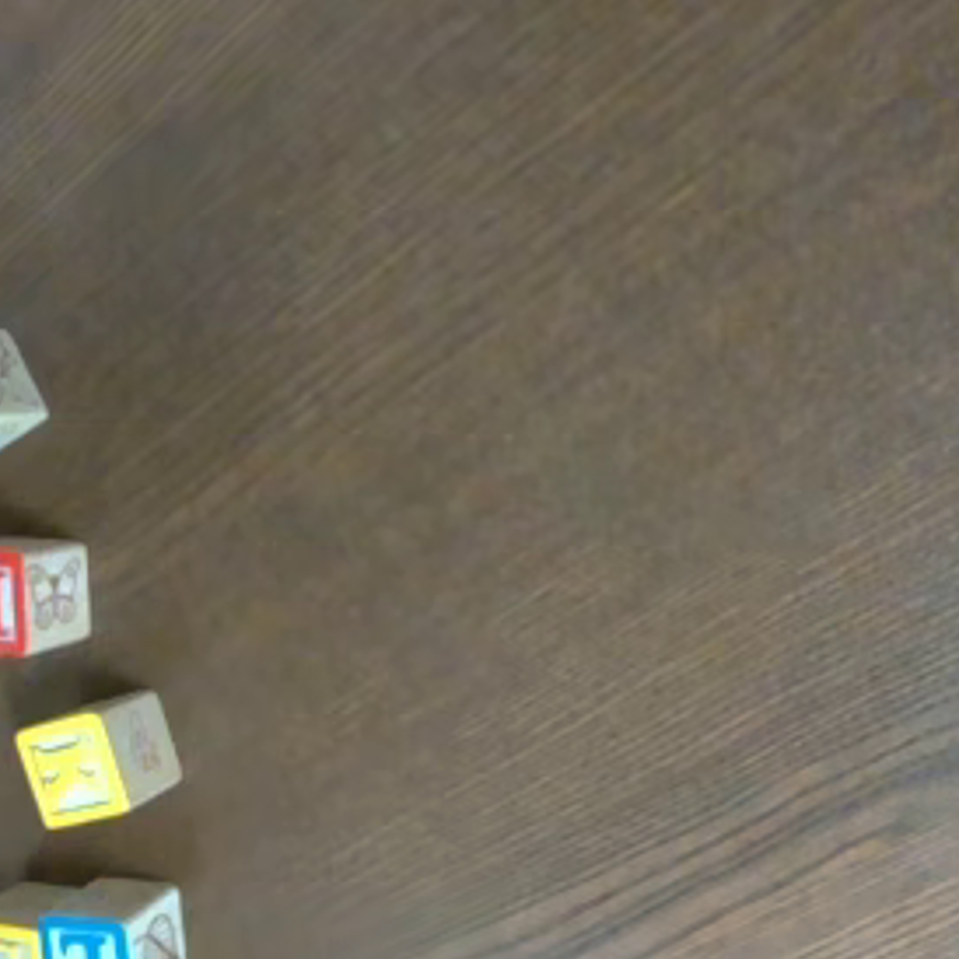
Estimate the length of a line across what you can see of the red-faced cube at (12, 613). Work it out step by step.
Actual size ≈ 3.3 cm
Endpoints: (12, 540), (12, 656)
Apparent size = 656 - 540 = 116 px
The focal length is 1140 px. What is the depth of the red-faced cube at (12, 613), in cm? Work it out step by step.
Distance = focal length * actual size / apparent size = 1140 * 3.3 / 116 = 32.4 cm
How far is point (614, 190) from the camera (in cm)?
29.0
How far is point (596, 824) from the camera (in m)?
0.32
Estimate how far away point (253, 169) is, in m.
0.31
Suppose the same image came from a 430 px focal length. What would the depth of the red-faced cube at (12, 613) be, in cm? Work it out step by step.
Distance = focal length * actual size / apparent size = 430 * 3.3 / 116 = 12.2 cm
